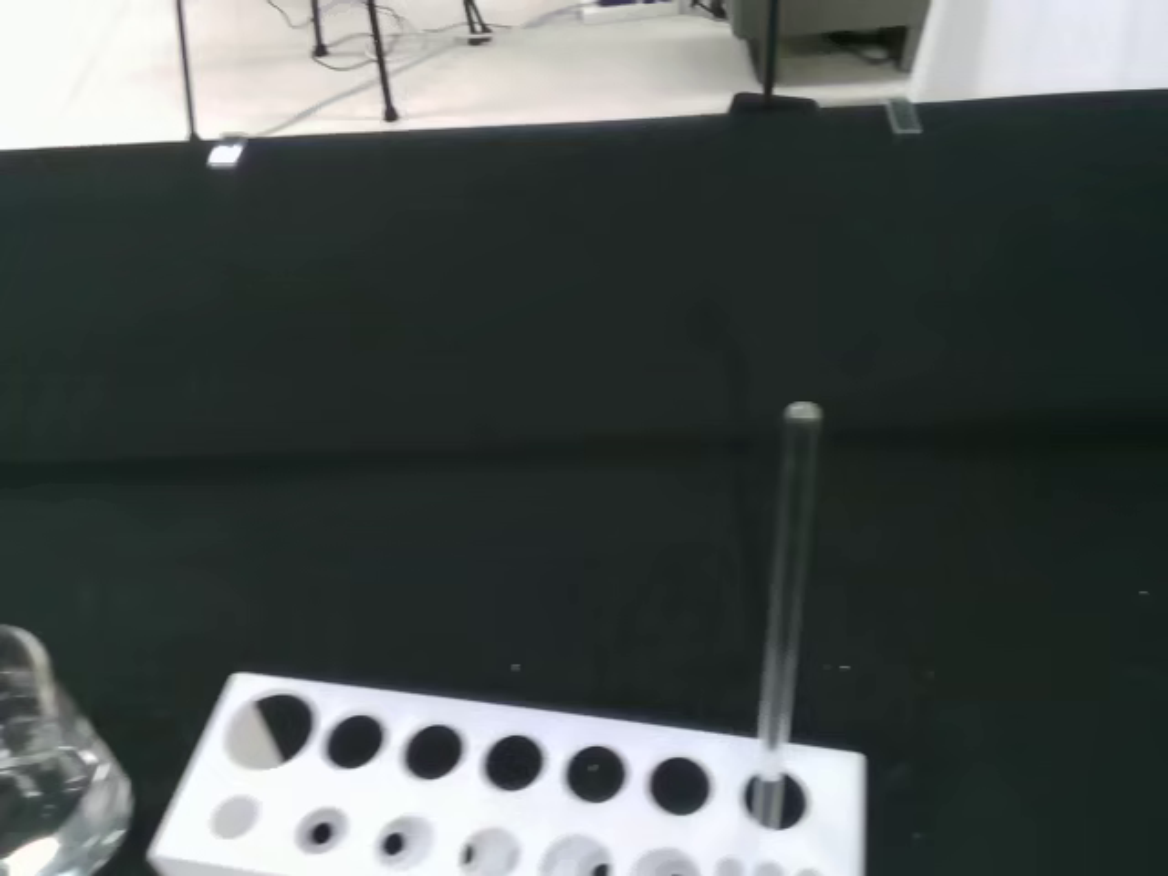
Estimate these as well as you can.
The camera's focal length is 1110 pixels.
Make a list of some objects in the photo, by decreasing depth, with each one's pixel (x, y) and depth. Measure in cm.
1. clear glass beaker: [66, 803], 42.8 cm
2. glass stirring rod: [802, 422], 27.1 cm

